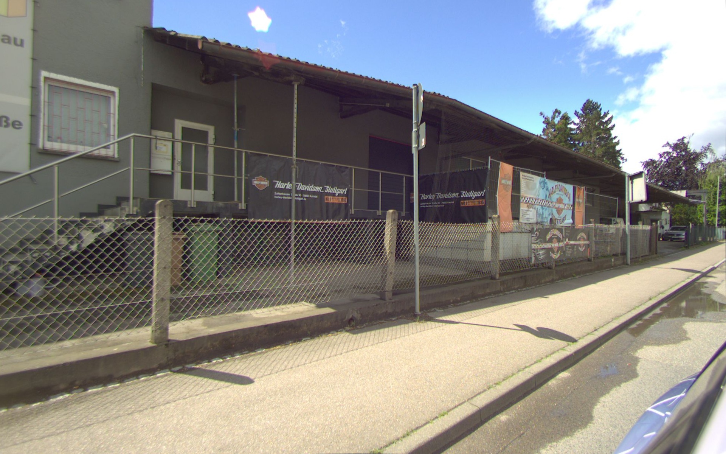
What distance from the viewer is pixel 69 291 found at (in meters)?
5.97

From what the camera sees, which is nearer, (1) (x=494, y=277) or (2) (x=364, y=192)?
(1) (x=494, y=277)

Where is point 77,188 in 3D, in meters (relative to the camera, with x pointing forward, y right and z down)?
(7.22, -5.40, -0.63)

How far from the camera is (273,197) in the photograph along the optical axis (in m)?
8.15

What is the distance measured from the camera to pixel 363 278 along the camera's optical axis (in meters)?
7.81

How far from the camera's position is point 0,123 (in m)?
6.51

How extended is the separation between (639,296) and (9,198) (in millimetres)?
11937

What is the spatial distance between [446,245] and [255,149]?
566 cm

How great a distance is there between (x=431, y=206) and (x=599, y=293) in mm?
4239

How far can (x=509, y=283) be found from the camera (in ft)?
25.5

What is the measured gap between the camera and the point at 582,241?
35.0ft

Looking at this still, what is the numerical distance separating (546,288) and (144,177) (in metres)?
8.91

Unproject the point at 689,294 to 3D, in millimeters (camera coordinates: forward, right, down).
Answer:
(8500, 7494, 1555)

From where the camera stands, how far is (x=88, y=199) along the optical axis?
7.33 m

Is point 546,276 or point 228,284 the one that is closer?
point 228,284

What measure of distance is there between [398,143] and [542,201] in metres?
5.20

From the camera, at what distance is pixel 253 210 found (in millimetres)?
7835

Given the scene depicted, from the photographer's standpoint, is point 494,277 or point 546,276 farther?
point 546,276

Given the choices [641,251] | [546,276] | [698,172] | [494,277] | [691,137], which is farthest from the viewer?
[691,137]

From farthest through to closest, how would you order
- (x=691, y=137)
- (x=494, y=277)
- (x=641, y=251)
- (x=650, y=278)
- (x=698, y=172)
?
(x=691, y=137)
(x=698, y=172)
(x=641, y=251)
(x=650, y=278)
(x=494, y=277)

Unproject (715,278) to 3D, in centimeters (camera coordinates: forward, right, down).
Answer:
(1139, 1083, 163)

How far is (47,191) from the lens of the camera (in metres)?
6.90

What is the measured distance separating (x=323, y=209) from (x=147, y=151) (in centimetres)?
398
